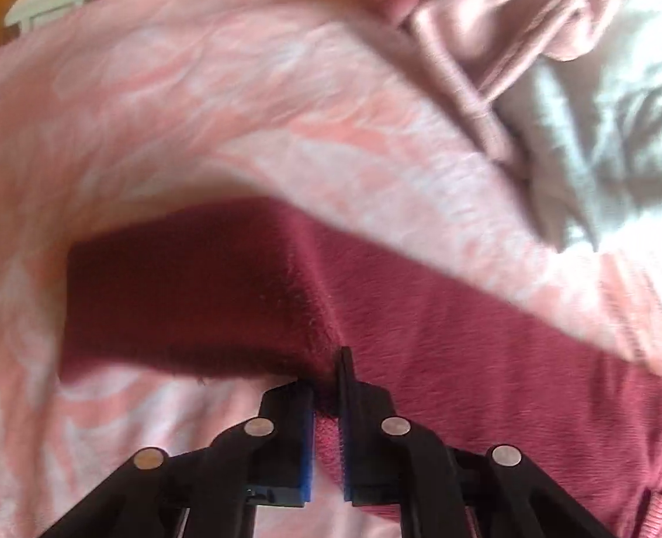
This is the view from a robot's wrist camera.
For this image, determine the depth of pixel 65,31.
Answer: 23.6 cm
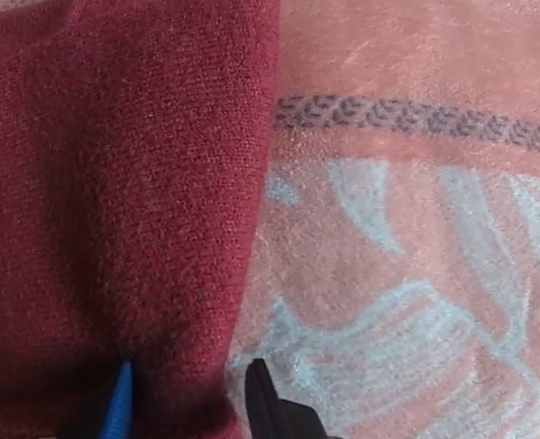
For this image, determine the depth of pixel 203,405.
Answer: 11.2 cm
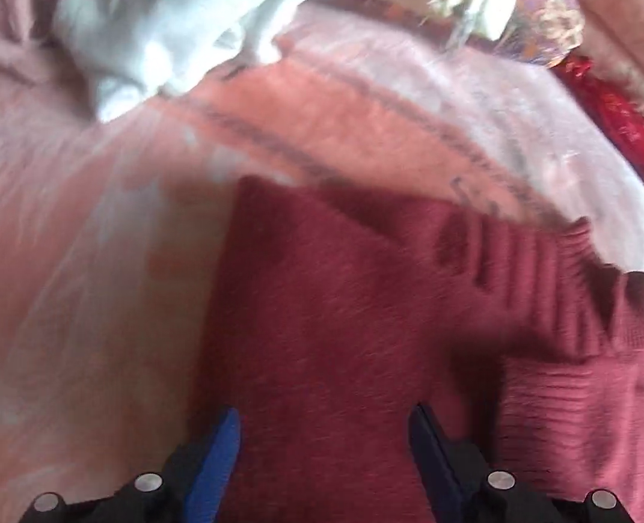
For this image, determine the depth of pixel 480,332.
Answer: 17.7 cm
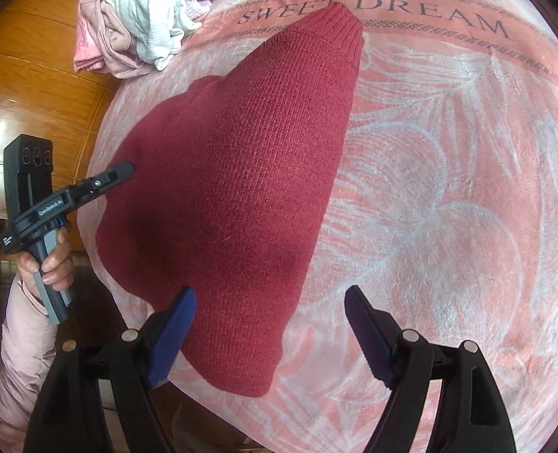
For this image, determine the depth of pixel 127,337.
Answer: 6.7 cm
